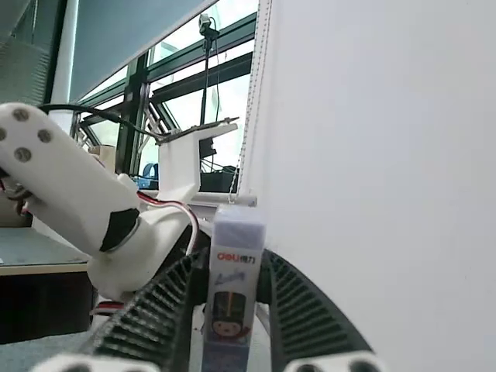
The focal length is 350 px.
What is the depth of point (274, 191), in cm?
69.5
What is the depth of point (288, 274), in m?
0.110
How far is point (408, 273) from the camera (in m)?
0.476
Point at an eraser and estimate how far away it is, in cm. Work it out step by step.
Pixel: (231, 311)
Edge pixels: (208, 287), (255, 292)
Size in the image = sqrt((255 - 208)^2 + (292 - 287)^2) = 47 px
Real size: about 1.6 cm
Distance = focal length * real size / size in the image = 350 * 1.6 / 47 = 11.9 cm
